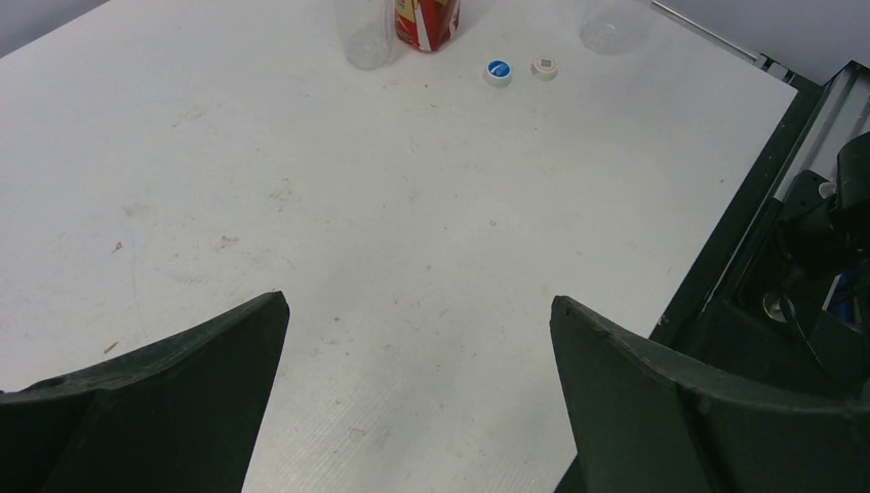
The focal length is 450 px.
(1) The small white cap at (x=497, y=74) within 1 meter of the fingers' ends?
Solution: yep
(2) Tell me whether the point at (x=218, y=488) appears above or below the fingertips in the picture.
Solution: below
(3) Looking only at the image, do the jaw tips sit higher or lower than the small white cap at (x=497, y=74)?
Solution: lower
